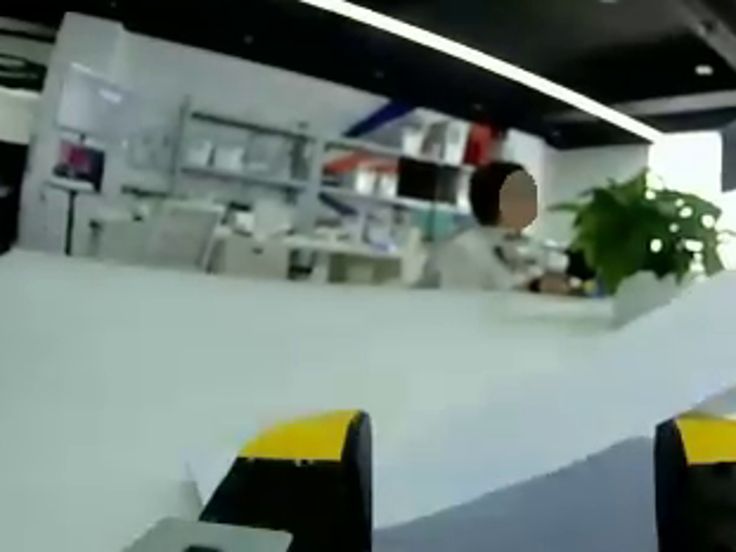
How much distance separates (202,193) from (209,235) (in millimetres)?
3168

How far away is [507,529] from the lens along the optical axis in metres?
0.22

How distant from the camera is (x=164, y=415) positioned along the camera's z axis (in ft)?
1.14

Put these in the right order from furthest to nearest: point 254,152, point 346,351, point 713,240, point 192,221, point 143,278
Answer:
point 254,152, point 192,221, point 143,278, point 713,240, point 346,351

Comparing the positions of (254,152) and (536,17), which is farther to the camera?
(254,152)

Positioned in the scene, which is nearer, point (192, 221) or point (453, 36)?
point (192, 221)

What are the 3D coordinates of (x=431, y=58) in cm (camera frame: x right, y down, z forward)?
(61.0, -230.5, 496.1)

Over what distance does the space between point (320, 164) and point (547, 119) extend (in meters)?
2.91

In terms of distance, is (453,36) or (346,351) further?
(453,36)

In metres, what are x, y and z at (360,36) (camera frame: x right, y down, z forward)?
(-0.166, -2.363, 4.657)

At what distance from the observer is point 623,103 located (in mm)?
5120

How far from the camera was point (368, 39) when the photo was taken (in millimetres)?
4715

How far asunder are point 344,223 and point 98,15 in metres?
3.67

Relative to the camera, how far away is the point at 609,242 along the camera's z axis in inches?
33.18

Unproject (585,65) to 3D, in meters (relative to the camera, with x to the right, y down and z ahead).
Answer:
(2.088, -2.081, 4.286)

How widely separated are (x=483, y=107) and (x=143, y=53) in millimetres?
4186

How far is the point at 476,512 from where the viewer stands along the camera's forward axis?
241 millimetres

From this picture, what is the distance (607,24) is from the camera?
334.8 cm

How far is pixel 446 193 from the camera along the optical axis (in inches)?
163.27

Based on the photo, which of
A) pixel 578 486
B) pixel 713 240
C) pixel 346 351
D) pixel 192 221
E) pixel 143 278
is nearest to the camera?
pixel 578 486

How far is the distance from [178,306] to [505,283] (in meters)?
1.23

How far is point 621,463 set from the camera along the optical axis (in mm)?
290

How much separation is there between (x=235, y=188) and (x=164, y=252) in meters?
3.34
